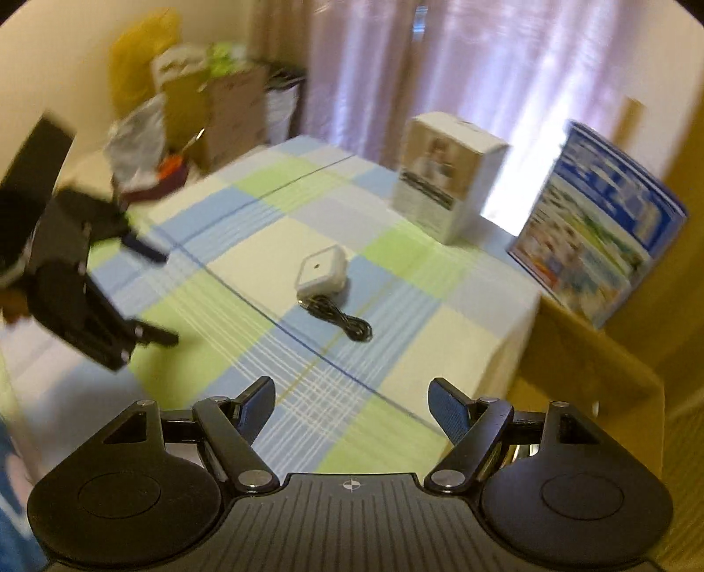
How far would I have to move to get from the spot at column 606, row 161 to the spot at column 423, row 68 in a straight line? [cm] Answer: 107.2
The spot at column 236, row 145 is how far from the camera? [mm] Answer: 1182
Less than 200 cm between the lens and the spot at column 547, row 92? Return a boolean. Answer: true
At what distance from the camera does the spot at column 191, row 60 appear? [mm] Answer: 1041
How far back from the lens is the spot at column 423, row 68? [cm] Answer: 107.9
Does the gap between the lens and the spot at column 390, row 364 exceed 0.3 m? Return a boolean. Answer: true
